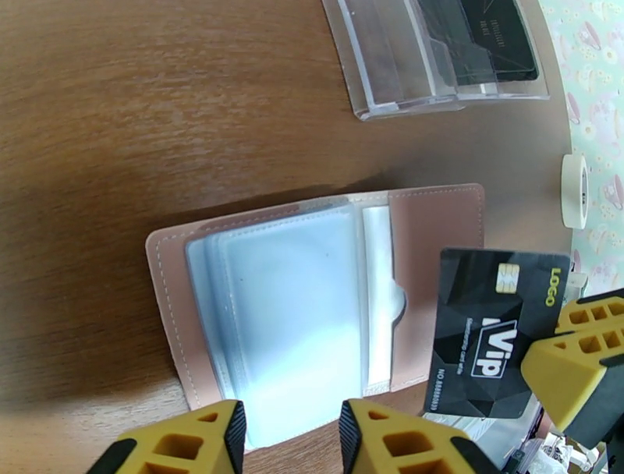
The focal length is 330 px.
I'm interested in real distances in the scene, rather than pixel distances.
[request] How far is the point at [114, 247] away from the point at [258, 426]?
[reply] around 8.8 cm
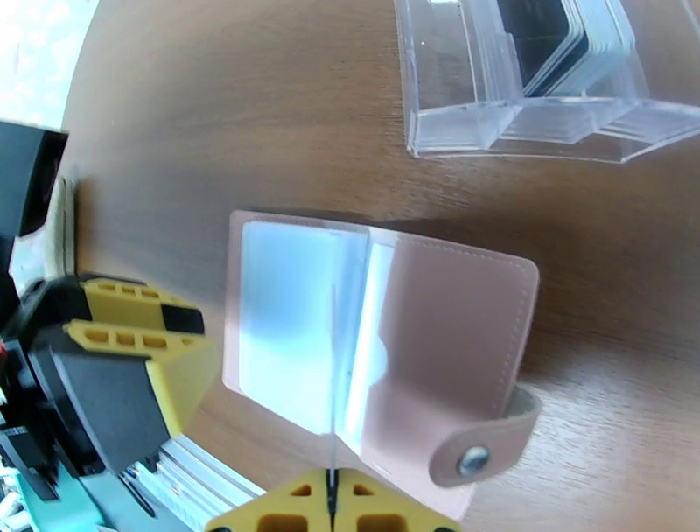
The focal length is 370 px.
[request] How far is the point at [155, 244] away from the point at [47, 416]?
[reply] around 17.0 cm
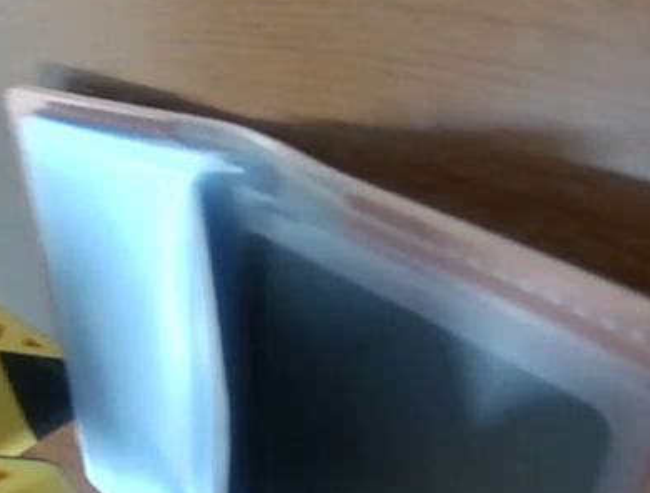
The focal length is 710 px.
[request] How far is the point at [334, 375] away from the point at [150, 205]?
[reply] around 4.0 cm
